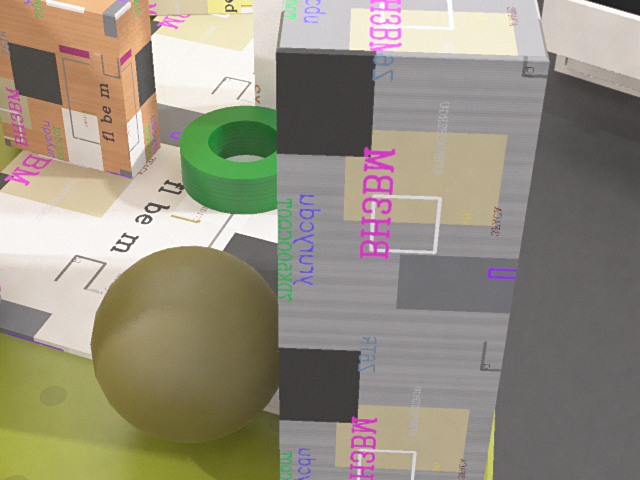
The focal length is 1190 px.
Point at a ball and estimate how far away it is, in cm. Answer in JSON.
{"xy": [187, 344], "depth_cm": 37.2}
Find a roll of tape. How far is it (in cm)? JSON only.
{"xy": [228, 177], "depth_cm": 50.3}
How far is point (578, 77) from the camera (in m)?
2.03
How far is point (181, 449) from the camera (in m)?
0.42
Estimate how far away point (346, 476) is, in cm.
34.0
